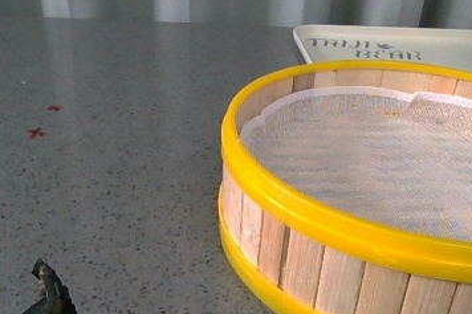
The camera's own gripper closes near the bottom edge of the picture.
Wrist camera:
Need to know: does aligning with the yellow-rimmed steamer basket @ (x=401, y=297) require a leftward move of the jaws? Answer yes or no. No.
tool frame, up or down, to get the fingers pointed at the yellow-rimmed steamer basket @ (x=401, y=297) Down.
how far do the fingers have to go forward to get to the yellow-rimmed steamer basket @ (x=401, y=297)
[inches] 3.3 inches forward.
